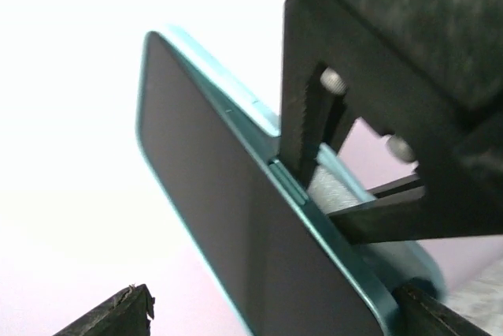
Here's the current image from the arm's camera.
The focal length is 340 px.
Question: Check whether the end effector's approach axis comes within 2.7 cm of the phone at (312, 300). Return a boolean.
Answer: True

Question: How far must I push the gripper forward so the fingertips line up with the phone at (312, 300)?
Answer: ~7 mm.

